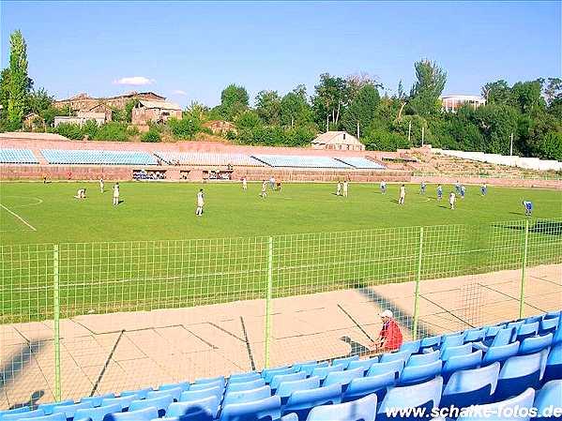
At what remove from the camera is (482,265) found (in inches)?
713

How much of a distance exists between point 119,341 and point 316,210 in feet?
81.2

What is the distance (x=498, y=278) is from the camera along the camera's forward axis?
1638cm

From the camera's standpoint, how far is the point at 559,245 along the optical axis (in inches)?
820

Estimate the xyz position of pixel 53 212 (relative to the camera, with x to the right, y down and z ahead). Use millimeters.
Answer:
(-11874, 98, 30100)

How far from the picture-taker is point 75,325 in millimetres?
11551

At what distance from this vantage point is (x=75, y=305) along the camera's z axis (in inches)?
483

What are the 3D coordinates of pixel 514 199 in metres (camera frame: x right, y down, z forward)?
(20.16, -0.97, 49.70)

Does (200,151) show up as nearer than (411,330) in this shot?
No

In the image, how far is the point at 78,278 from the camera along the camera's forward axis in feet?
50.3

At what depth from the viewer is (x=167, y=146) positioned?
69926mm

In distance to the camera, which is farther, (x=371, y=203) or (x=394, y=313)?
(x=371, y=203)

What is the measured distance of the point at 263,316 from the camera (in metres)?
12.5

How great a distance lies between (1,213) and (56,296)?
23706mm

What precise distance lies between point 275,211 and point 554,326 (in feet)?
83.1

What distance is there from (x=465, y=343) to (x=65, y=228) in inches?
799

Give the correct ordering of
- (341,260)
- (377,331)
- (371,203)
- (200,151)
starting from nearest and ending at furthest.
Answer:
(377,331) < (341,260) < (371,203) < (200,151)

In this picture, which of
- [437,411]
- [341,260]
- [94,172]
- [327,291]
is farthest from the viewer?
[94,172]

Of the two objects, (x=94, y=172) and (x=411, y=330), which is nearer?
(x=411, y=330)

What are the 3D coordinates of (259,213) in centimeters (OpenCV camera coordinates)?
(-121, 16, 3234)

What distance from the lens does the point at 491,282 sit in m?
15.9

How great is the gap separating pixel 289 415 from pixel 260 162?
66785 millimetres

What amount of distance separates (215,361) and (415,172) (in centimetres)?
6641
